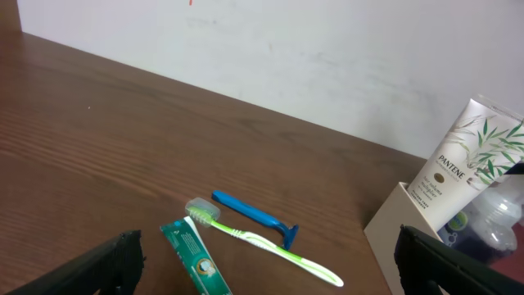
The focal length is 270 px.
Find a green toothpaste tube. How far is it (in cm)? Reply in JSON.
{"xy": [181, 233], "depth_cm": 27.0}
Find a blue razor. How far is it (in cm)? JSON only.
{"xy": [223, 197], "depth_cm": 32.8}
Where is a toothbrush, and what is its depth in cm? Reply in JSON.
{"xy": [199, 214], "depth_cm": 29.5}
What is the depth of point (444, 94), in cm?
56.8
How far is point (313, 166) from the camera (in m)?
0.47
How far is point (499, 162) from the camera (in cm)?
23.0
